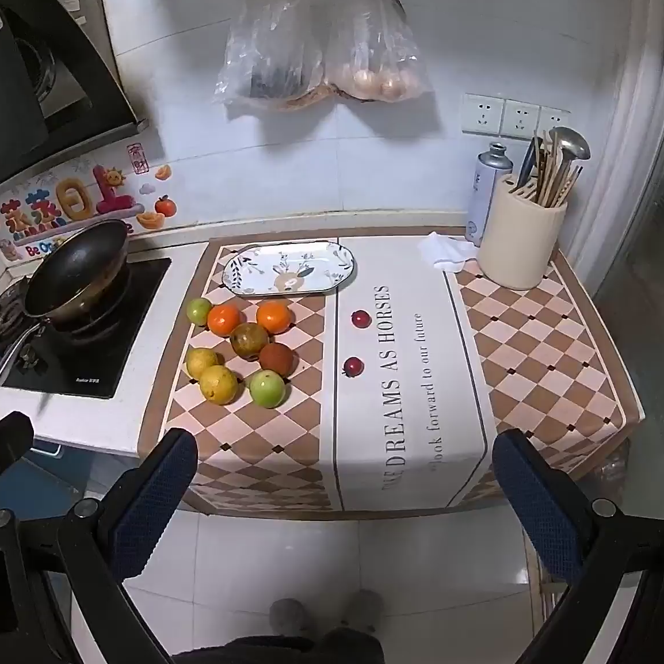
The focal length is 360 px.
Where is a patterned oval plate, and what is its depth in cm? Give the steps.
Location: (306, 267)
Opposite edges: (222, 274), (354, 263)
Size in the image = sqrt((354 - 222)^2 + (274 - 263)^2) = 132 px
Physical size ≈ 27.9 cm
Distance = focal length * physical size / size in the image = 360 * 27.9 / 132 = 76.1 cm
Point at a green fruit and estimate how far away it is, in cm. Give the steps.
Location: (268, 389)
Opposite edges: (249, 389), (285, 389)
Size in the image = 285 - 249 = 36 px
Physical size ≈ 5.4 cm
Distance = focal length * physical size / size in the image = 360 * 5.4 / 36 = 54.0 cm
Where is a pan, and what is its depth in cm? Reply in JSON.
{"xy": [73, 277], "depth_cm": 68.2}
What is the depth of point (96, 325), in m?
0.642
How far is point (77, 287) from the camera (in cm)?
67.2
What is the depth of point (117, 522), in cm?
6.0
